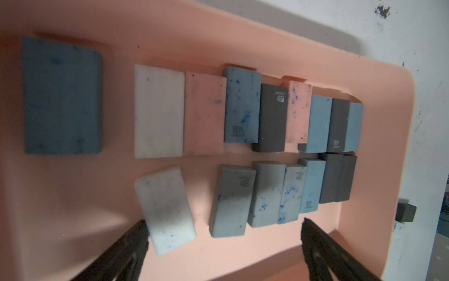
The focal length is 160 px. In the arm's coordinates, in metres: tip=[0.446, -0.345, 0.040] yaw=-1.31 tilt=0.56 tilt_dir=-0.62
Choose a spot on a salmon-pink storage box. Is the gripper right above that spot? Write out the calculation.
Salmon-pink storage box: pixel (69, 203)
Spot straight below the gripper: (215, 215)
Error right in the picture ≈ -0.077 m
Error up in the picture ≈ 0.021 m
Picture right, in the arm's axes = (cos(yaw), sin(yaw)) = (cos(-1.31), sin(-1.31)) = (0.258, -0.966)
Picture up, in the arm's axes = (-sin(yaw), cos(yaw)) = (0.966, 0.258)
Move = error right · picture right + error up · picture up = -0.077 · (0.258, -0.966) + 0.021 · (0.966, 0.258) = (0.000, 0.080) m
New position = tip + move = (0.446, -0.345) + (0.000, 0.080) = (0.446, -0.265) m
Length of the move = √(0.000² + 0.080²) = 0.080 m
Lined up (within 0.02 m)? 0.080 ≥ 0.02, so no
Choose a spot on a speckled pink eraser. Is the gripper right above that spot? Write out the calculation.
Speckled pink eraser: pixel (204, 101)
Spot straight below the gripper: (215, 215)
Error right in the picture ≈ -0.006 m
Error up in the picture ≈ 0.071 m
Picture right, in the arm's axes = (cos(yaw), sin(yaw)) = (cos(-1.31), sin(-1.31)) = (0.258, -0.966)
Picture up, in the arm's axes = (-sin(yaw), cos(yaw)) = (0.966, 0.258)
Move = error right · picture right + error up · picture up = -0.006 · (0.258, -0.966) + 0.071 · (0.966, 0.258) = (0.067, 0.024) m
New position = tip + move = (0.446, -0.345) + (0.067, 0.024) = (0.513, -0.321) m
Length of the move = √(0.067² + 0.024²) = 0.071 m
Lined up (within 0.02 m)? 0.071 ≥ 0.02, so no
